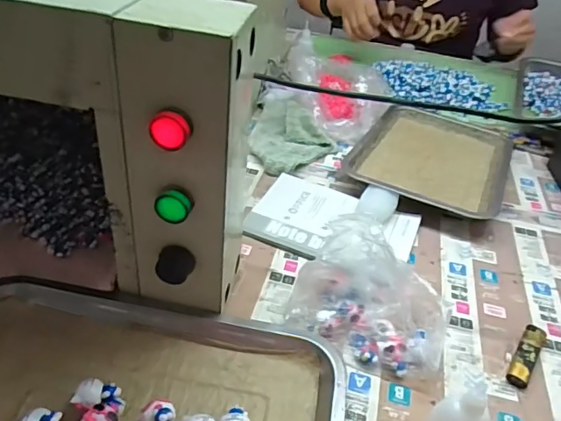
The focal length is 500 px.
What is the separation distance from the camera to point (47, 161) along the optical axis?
0.582 metres

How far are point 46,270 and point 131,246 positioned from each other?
11.3cm

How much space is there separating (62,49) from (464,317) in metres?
0.443

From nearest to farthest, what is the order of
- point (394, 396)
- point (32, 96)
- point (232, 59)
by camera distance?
point (232, 59)
point (32, 96)
point (394, 396)

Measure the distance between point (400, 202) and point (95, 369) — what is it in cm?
41.0

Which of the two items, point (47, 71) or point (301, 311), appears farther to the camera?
point (301, 311)

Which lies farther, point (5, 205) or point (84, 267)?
point (5, 205)

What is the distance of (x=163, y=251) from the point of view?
0.425 m

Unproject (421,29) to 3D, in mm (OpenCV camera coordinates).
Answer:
(316, -407, 1117)

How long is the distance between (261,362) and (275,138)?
38.9 cm

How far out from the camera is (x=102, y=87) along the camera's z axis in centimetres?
35.1

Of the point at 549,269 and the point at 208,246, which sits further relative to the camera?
the point at 549,269

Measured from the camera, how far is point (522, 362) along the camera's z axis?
468mm

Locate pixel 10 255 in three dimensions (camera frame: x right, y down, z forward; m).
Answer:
(-0.278, 0.047, 0.514)

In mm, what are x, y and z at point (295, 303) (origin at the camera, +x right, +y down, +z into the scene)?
(15, 89, 472)

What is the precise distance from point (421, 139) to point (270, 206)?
12.10 inches

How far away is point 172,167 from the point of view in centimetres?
37.6

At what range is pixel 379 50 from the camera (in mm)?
1038

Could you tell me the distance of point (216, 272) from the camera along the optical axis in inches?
17.06

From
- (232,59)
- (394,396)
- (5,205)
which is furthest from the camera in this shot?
(5,205)

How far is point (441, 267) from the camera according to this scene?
576 millimetres

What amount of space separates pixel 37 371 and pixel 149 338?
9.3 centimetres

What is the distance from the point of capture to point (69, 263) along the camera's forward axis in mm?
501
